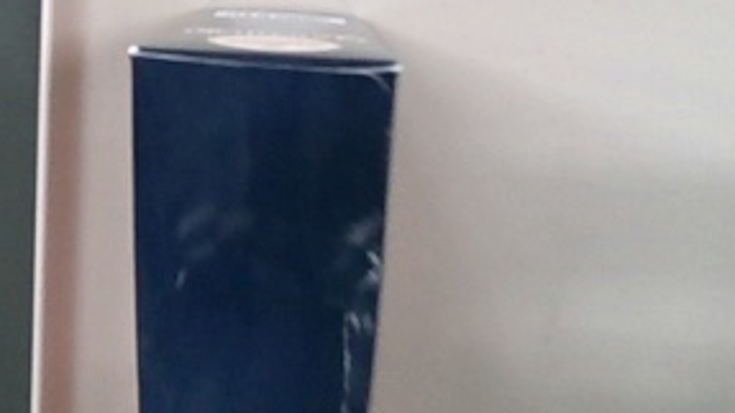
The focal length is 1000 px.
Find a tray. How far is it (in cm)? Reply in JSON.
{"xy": [669, 75], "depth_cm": 29.6}
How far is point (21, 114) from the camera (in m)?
0.307
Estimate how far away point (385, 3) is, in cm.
29.7
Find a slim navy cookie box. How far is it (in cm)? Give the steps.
Pixel: (262, 355)
Endpoints: (139, 364), (372, 364)
Apparent size = 372 - 139 = 233 px
True size ≈ 5.6 cm
Depth = focal length × true size / apparent size = 1000 × 5.6 / 233 = 24.0 cm
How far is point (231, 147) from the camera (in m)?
0.223
